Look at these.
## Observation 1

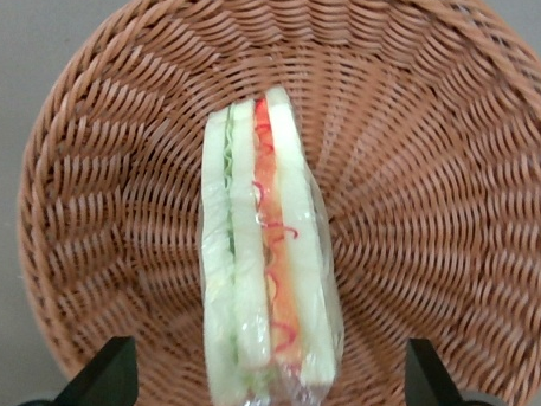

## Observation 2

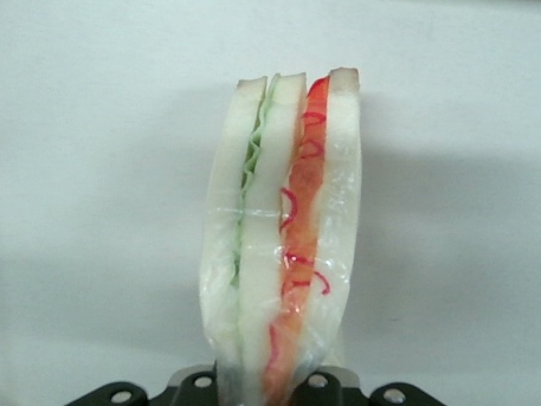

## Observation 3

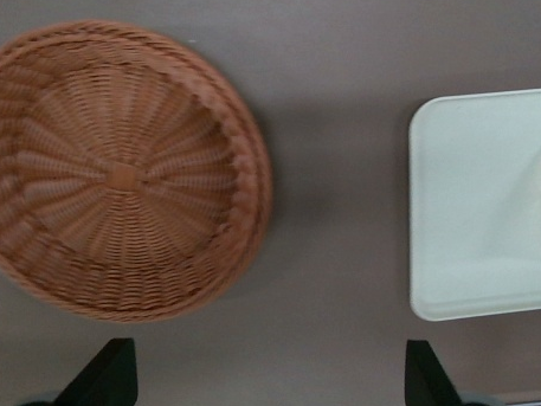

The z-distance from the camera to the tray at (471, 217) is 49.8 cm.
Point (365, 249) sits 51.6 cm from the camera.
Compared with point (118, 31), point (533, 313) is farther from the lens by 15.4 cm.
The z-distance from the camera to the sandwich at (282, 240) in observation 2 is 12.7 cm.
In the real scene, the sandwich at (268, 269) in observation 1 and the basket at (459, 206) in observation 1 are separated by 13.9 cm, point to point.
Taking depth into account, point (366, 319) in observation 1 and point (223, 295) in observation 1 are 13.1 cm apart.
